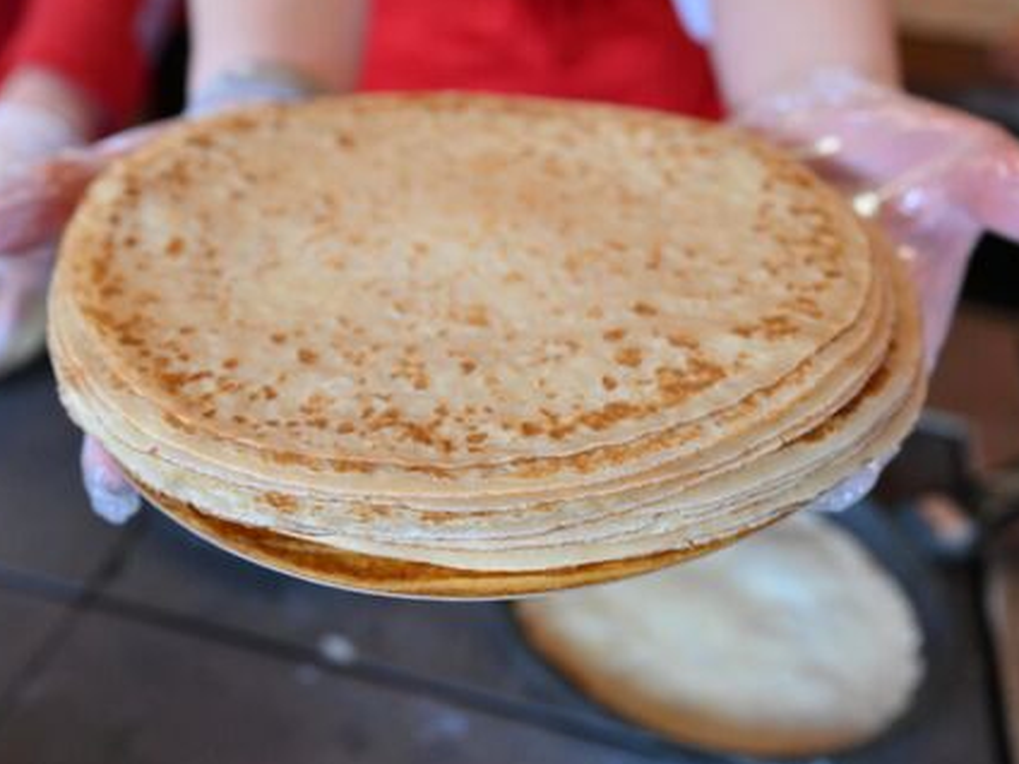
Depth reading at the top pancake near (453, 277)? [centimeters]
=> About 43.1 cm from the camera.
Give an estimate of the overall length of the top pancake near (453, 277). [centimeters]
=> Somewhere around 21.5 cm.
